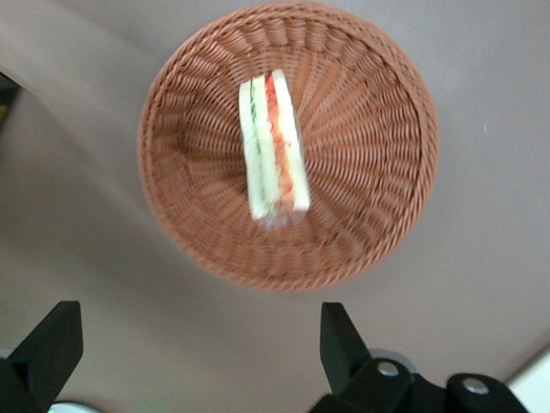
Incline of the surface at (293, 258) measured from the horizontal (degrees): 53
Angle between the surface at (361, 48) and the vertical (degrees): 27
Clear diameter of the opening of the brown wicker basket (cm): 27
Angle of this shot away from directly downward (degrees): 21
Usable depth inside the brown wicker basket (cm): 4
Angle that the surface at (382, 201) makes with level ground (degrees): 59
